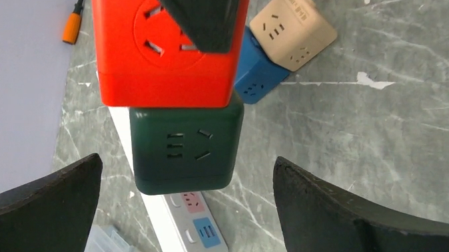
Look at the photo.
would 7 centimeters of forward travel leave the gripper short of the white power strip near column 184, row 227 No.
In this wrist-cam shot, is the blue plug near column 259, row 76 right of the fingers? Yes.
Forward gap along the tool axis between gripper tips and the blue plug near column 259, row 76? Around 146 millimeters.
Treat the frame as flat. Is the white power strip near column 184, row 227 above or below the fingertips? Below.
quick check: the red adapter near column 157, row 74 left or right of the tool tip Left.
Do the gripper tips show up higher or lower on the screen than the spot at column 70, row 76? Lower.
